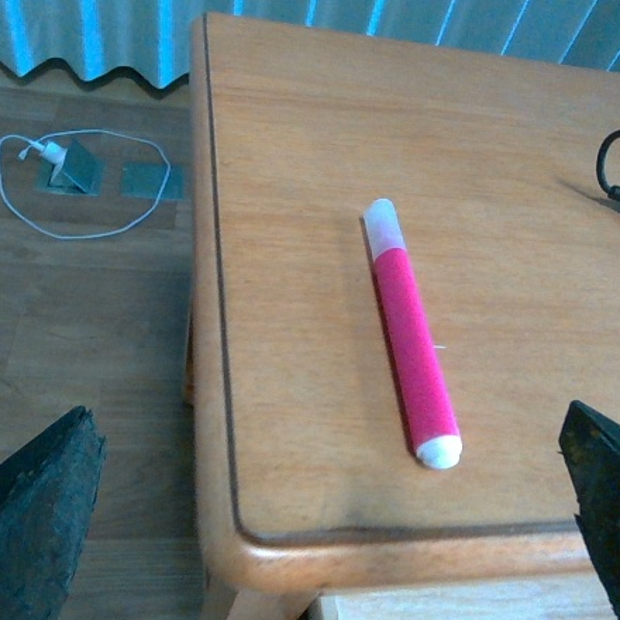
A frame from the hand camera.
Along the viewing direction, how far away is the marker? about 209 millimeters
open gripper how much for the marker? about 16 millimeters
